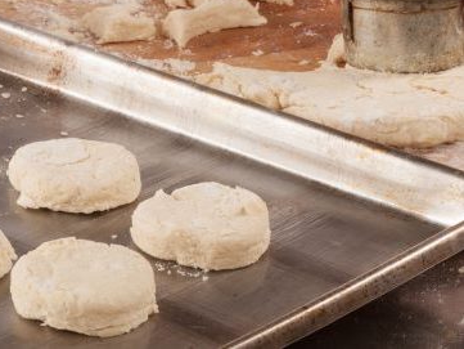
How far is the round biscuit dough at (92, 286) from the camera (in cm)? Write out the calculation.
Opposite edges: (9, 276), (156, 301)
Physical size ≈ 6.6 cm
Size in the image = sqrt((156 - 9)^2 + (301 - 276)^2) = 149 px
Focal length ≈ 2790 px
Distance from the camera = focal length * physical size / size in the image = 2790 * 6.6 / 149 = 123.6 cm
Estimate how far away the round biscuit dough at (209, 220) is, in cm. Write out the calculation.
Opposite edges: (130, 227), (270, 226)
Physical size ≈ 6.5 cm
Size in the image = sqrt((270 - 130)^2 + (227 - 226)^2) = 140 px
Distance from the camera = focal length * physical size / size in the image = 2790 * 6.5 / 140 = 129.5 cm
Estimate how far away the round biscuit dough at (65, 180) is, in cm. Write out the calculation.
Opposite edges: (7, 175), (140, 175)
Physical size ≈ 6.4 cm
Size in the image = 140 - 7 = 133 px
Distance from the camera = focal length * physical size / size in the image = 2790 * 6.4 / 133 = 134.3 cm
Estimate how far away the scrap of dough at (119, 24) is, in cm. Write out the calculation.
Opposite edges: (82, 27), (154, 19)
Physical size ≈ 4.1 cm
Size in the image = sqrt((154 - 82)^2 + (27 - 19)^2) = 72 px
Distance from the camera = focal length * physical size / size in the image = 2790 * 4.1 / 72 = 158.9 cm
